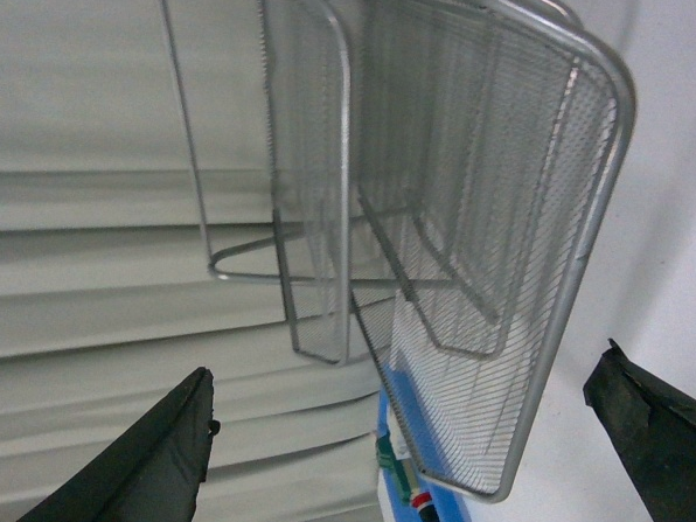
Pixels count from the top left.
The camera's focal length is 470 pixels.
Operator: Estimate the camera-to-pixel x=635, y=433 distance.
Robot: 0.088m, roughly.
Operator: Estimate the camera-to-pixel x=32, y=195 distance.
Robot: 0.499m, roughly.
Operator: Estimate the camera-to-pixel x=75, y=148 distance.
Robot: 0.501m, roughly.
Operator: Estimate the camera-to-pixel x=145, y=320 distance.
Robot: 0.620m, roughly.
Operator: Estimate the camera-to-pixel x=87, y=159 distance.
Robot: 0.510m, roughly.
